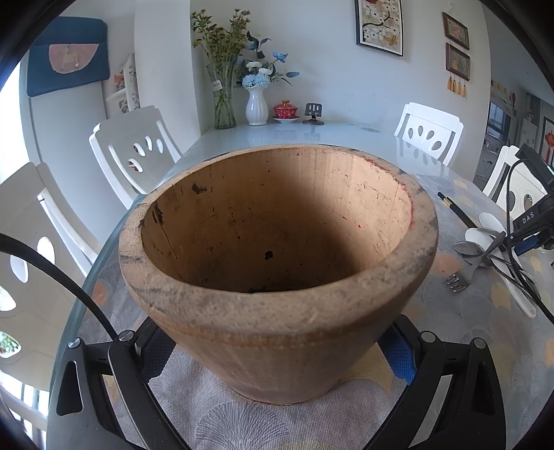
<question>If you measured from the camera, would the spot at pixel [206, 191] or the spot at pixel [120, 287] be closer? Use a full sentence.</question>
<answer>Between the spot at pixel [206, 191] and the spot at pixel [120, 287], the one more in the foreground is the spot at pixel [206, 191].</answer>
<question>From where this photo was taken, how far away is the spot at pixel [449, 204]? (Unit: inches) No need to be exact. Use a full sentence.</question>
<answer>The depth of the spot at pixel [449, 204] is 11 inches.</answer>
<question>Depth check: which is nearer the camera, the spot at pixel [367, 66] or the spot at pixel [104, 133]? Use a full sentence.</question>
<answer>Between the spot at pixel [367, 66] and the spot at pixel [104, 133], the one that comes first in depth is the spot at pixel [104, 133].</answer>
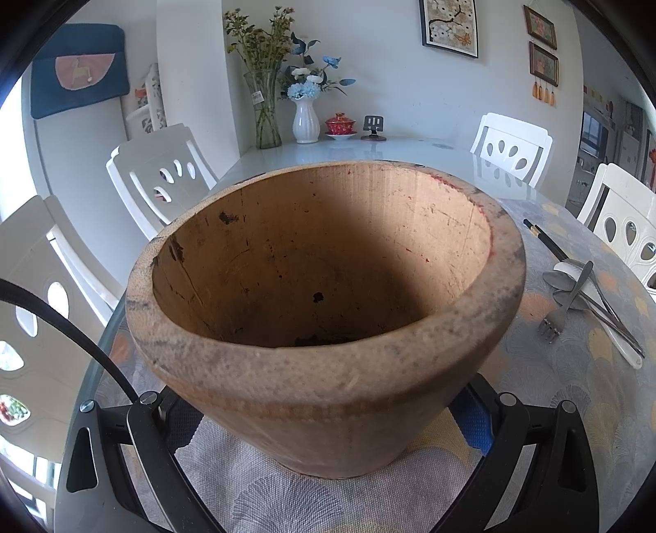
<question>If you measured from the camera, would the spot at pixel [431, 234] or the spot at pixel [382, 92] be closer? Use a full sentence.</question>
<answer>Between the spot at pixel [431, 234] and the spot at pixel [382, 92], the one more in the foreground is the spot at pixel [431, 234].</answer>
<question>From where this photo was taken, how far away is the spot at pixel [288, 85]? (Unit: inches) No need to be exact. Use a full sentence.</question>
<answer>The depth of the spot at pixel [288, 85] is 27 inches.</answer>
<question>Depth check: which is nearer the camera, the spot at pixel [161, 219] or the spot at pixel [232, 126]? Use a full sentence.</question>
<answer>Between the spot at pixel [161, 219] and the spot at pixel [232, 126], the one that comes first in depth is the spot at pixel [161, 219].</answer>
